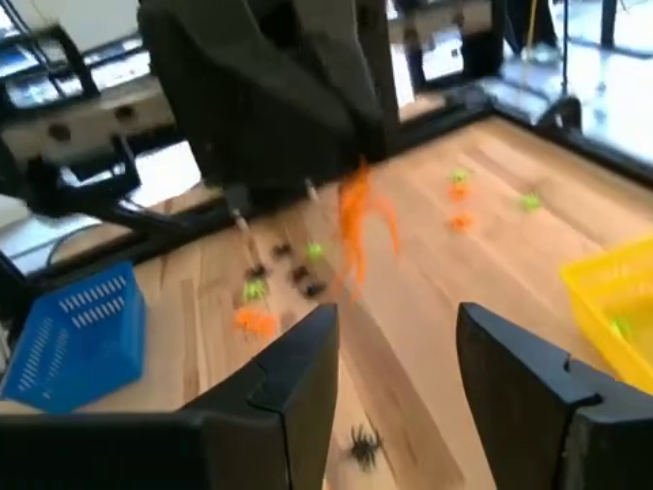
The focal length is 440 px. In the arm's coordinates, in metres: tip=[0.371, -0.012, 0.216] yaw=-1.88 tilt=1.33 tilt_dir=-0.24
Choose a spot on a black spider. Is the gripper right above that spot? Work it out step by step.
Black spider: at (363, 443)
Where the gripper would land: below the image
Offset right in the image ≈ -0.070 m
Offset up in the image ≈ 0.106 m
Image right, in the arm's axes = (cos(yaw), sin(yaw)) = (cos(-1.88), sin(-1.88)) = (-0.304, -0.953)
Image up, in the arm's axes = (-sin(yaw), cos(yaw)) = (0.953, -0.304)
Move = offset right × image right + offset up × image up = -0.070 × (-0.304, -0.953) + 0.106 × (0.953, -0.304) = (0.122, 0.034) m
New position = tip + move = (0.371, -0.012) + (0.122, 0.034) = (0.493, 0.022) m
Distance to move = √(0.122² + 0.034²) = 0.127 m
Lined up (within 0.02 m)? 0.127 ≥ 0.02, so no
